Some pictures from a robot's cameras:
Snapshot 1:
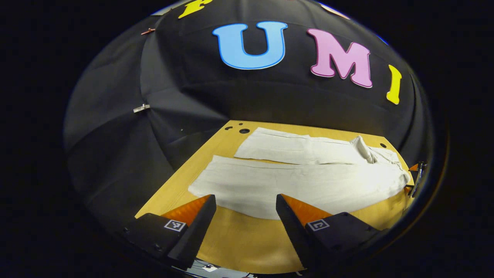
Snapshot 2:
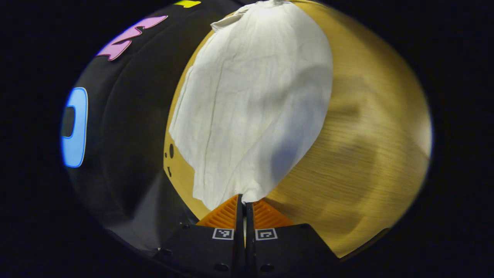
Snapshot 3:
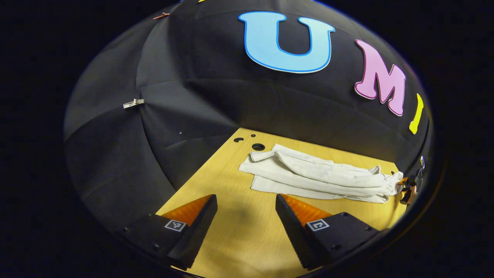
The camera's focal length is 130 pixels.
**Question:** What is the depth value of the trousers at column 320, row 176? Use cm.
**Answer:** Roughly 34.9 cm from the viewpoint.

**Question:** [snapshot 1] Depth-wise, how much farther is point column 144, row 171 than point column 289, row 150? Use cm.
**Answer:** Approximately 7.5 cm.

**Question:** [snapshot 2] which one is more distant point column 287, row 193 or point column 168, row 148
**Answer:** I think point column 168, row 148.

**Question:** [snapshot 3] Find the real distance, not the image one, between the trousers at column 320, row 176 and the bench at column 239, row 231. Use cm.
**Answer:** I'd say 31.7 cm.

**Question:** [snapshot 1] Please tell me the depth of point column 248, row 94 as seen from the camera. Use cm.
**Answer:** Estimated at 54.9 cm.

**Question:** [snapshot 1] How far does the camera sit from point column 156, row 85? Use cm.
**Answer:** Maybe 49.7 cm.

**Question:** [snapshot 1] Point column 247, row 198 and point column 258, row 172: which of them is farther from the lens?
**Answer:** Point column 258, row 172, it's more distant.

